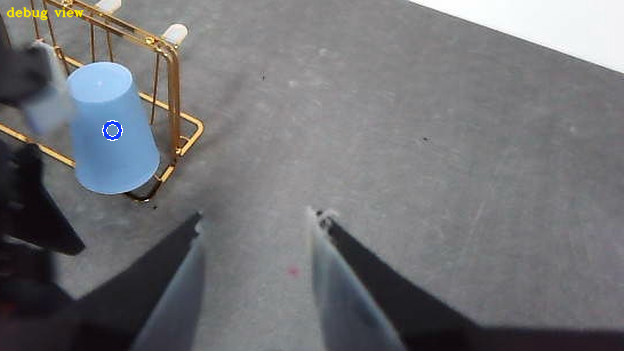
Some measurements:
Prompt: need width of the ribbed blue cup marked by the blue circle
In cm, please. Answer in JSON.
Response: {"value_cm": 7.0}

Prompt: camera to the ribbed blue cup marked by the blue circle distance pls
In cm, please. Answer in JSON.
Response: {"value_cm": 44.9}

